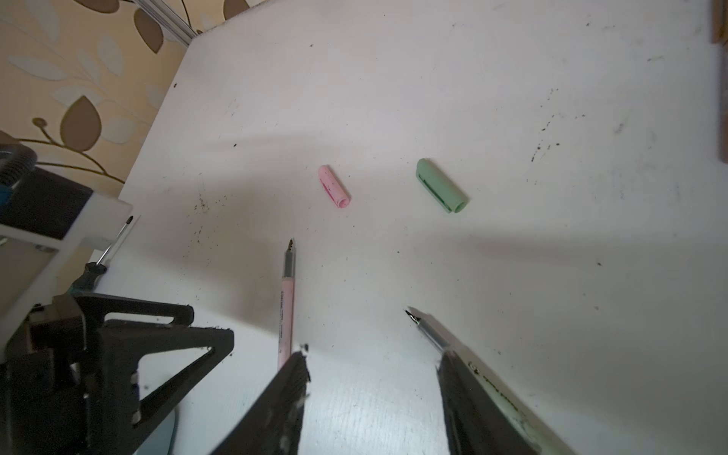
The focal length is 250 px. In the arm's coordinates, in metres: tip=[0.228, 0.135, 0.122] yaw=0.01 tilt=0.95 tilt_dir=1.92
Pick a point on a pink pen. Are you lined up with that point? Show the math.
Pink pen: pixel (289, 262)
Going straight down, the gripper lands at: (435, 352)
Offset right in the image ≈ -0.146 m
Offset up in the image ≈ 0.080 m
Image right, in the arm's axes = (cos(yaw), sin(yaw)) = (cos(0.01), sin(0.01)) = (1.000, 0.010)
Image up, in the arm's axes = (-sin(yaw), cos(yaw)) = (-0.010, 1.000)
Move = offset right * image right + offset up * image up = -0.146 * (1.000, 0.010) + 0.080 * (-0.010, 1.000) = (-0.147, 0.079) m
Target = tip + move = (0.228, 0.135) + (-0.147, 0.079) = (0.081, 0.214) m
Length of the move = sqrt((-0.147)^2 + 0.079^2) = 0.167 m
Lined up (within 0.02 m)? 0.167 >= 0.02, so no
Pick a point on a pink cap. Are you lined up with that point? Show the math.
Pink cap: pixel (332, 187)
Going straight down, the gripper lands at: (435, 352)
Offset right in the image ≈ -0.091 m
Offset up in the image ≈ 0.150 m
Image right, in the arm's axes = (cos(yaw), sin(yaw)) = (cos(0.01), sin(0.01)) = (1.000, 0.010)
Image up, in the arm's axes = (-sin(yaw), cos(yaw)) = (-0.010, 1.000)
Move = offset right * image right + offset up * image up = -0.091 * (1.000, 0.010) + 0.150 * (-0.010, 1.000) = (-0.092, 0.149) m
Target = tip + move = (0.228, 0.135) + (-0.092, 0.149) = (0.136, 0.284) m
Length of the move = sqrt((-0.092)^2 + 0.149^2) = 0.175 m
Lined up (within 0.02 m)? 0.175 >= 0.02, so no
